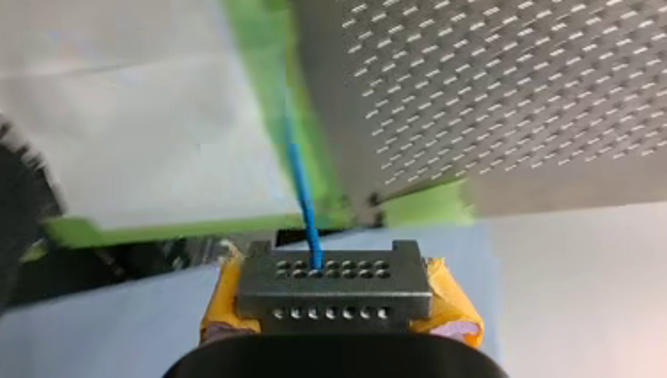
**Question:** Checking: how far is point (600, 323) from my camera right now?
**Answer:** Close to 83.8 centimetres.

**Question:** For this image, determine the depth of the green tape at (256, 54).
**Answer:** Roughly 38.0 centimetres from the viewpoint.

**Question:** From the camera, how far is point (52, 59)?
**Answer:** Its depth is about 42.6 centimetres.

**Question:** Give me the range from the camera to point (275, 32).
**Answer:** Around 36.5 centimetres.

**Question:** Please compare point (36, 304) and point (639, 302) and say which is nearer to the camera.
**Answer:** Point (36, 304) is closest.

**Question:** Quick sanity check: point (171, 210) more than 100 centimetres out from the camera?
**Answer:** no

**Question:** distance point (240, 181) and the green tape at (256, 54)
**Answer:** Roughly 14.7 centimetres.

